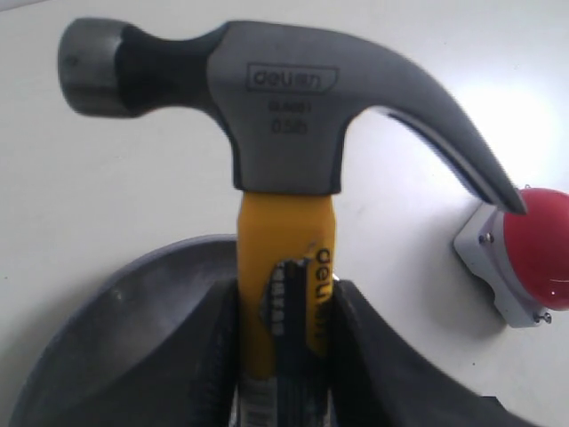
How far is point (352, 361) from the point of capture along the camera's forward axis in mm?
87

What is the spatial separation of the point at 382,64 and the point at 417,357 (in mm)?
57

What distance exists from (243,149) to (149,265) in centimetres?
14.6

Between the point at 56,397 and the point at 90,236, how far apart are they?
2.94 inches

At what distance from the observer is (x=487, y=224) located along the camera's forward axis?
0.329m

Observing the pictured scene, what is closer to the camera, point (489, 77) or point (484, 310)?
point (484, 310)

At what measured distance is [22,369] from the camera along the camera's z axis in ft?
0.652

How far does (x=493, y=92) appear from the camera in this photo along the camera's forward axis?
0.423 m

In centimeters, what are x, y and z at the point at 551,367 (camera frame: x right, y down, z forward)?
(22.0, 14.3, 36.2)

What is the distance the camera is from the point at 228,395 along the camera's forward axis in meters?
0.099

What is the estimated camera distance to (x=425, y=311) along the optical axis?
315 millimetres

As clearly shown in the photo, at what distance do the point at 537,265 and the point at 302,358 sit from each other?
26.8 cm

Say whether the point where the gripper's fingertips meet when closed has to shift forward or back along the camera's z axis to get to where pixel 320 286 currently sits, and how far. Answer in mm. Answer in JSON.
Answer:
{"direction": "back", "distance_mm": 20}

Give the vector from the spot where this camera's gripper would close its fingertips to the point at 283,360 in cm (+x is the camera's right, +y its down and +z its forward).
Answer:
(-0.2, 0.7, -1.8)

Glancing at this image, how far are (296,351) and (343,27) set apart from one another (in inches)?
12.05

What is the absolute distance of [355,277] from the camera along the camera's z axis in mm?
295

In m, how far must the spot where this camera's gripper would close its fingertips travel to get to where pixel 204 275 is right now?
0.125

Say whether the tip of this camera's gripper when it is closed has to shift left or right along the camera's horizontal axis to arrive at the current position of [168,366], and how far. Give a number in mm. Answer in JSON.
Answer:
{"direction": "left", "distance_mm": 21}

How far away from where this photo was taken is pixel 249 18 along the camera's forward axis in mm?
311

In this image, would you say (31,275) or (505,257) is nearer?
(31,275)

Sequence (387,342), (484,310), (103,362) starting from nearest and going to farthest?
(387,342)
(103,362)
(484,310)

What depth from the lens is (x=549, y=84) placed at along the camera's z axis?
0.475 m

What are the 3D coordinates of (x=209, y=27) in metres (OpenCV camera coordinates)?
(-0.049, -0.111, 0.293)

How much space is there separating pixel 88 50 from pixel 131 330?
6.26 inches

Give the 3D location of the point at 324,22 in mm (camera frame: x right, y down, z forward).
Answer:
(32, -133, 343)

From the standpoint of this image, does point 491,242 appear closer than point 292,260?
No

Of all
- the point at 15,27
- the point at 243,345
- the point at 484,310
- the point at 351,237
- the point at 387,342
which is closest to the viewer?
the point at 387,342
